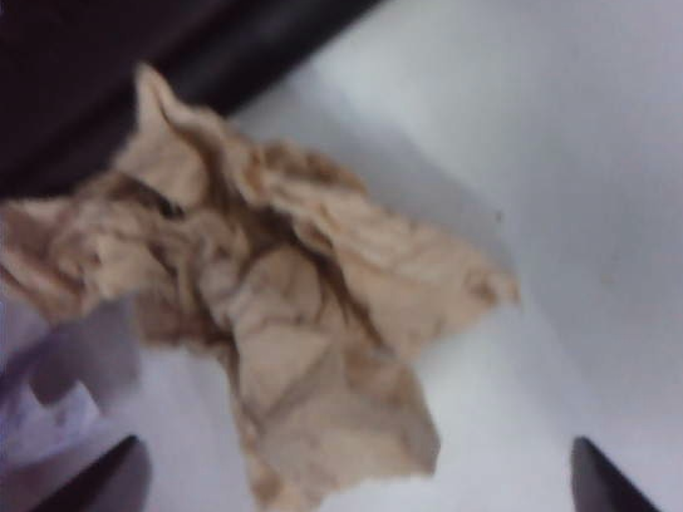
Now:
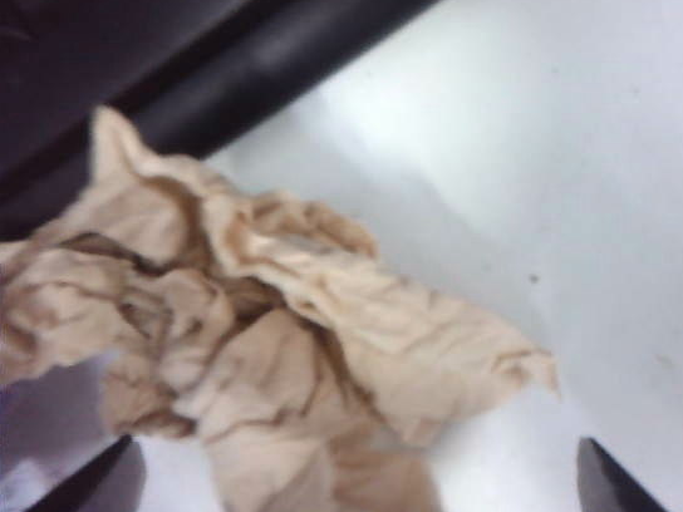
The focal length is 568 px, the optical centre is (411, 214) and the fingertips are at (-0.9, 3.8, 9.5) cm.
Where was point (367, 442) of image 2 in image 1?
[366, 352]
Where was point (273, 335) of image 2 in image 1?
[286, 261]
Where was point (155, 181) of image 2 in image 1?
[185, 132]
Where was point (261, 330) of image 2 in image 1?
[276, 257]
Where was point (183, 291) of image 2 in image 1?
[211, 224]
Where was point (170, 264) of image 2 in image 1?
[195, 208]
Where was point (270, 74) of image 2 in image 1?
[272, 45]
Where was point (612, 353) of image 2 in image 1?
[563, 274]
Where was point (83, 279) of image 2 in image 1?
[120, 226]
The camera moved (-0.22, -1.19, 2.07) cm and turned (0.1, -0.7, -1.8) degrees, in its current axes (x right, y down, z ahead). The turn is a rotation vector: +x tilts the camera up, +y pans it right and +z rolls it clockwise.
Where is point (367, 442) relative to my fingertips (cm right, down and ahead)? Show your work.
Same point in image 1: (366, 352)
Lens distortion: small
Without the rotation = (366, 352) rotated by (-0.1, 0.7, 1.8) degrees = (369, 352)
Disparity in y = 352 - 442 = -90 px
Pixels from centre = 352 - 214 = 138 px
Depth = (focal length · move down - pixels from centre · move ahead) / disparity = (568 · (-1.19) - 138 · 2.07) / (-90) = (-675.92 - 285.66) / (-90) = -961.58 / (-90) = 10.7 cm
Right of the camera = (x - centre x) · depth / focal length = (367 - 411) · 10.7 / 568 = -0.8 cm
Down from the camera = (y - centre y) · depth / focal length = (442 - 214) · 10.7 / 568 = 4.3 cm
Offset = (right, down, depth) - fingertips = (-0.8, 4.3, 10.7) - (-0.9, 3.8, 9.5) = (0.1, 0.5, 1.2) cm
Between the fingers? maybe
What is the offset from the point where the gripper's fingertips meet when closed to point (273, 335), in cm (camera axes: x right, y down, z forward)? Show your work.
Same point in image 1: (286, 261)
Lens distortion: small
Without the rotation = (286, 261) rotated by (-0.1, 0.7, 1.8) degrees = (292, 258)
Disparity in y = 258 - 335 = -77 px
Pixels from centre = 258 - 214 = 44 px
Depth = (focal length · move down - pixels from centre · move ahead) / disparity = (568 · (-1.19) - 44 · 2.07) / (-77) = (-675.92 - 91.08) / (-77) = -767 / (-77) = 10.0 cm
Right of the camera = (x - centre x) · depth / focal length = (273 - 411) · 10.0 / 568 = -2.4 cm
Down from the camera = (y - centre y) · depth / focal length = (335 - 214) · 10.0 / 568 = 2.1 cm
Offset = (right, down, depth) - fingertips = (-2.4, 2.1, 10.0) - (-0.9, 3.8, 9.5) = (-1.5, -1.7, 0.5) cm
Between the fingers? maybe
